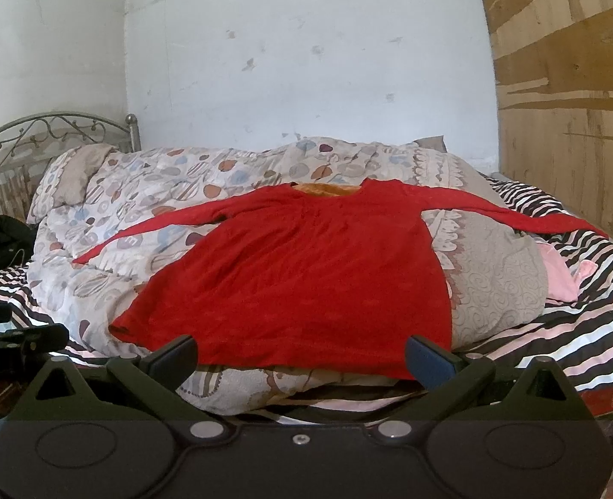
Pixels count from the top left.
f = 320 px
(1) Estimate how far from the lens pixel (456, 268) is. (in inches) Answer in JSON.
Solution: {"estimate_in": 12.4}
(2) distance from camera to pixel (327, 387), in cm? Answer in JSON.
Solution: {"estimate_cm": 27.4}
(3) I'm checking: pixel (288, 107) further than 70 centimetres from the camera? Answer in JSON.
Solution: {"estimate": true}
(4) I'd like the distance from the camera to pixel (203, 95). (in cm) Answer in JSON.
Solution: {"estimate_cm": 168.6}
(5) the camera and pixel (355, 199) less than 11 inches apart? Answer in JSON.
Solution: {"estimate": false}
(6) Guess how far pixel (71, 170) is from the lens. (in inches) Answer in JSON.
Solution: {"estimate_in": 35.7}
